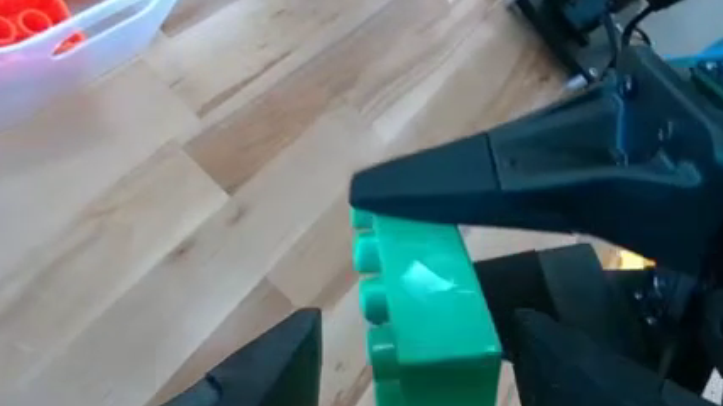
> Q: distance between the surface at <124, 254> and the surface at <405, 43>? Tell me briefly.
27.1 cm or so.
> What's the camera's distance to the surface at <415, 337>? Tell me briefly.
Around 10.5 cm.
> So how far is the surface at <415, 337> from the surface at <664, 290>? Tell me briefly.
It comes to 7.7 cm.
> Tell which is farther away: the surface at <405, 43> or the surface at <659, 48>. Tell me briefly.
The surface at <659, 48> sits farther back.
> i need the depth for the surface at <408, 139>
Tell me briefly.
About 40.3 cm from the camera.
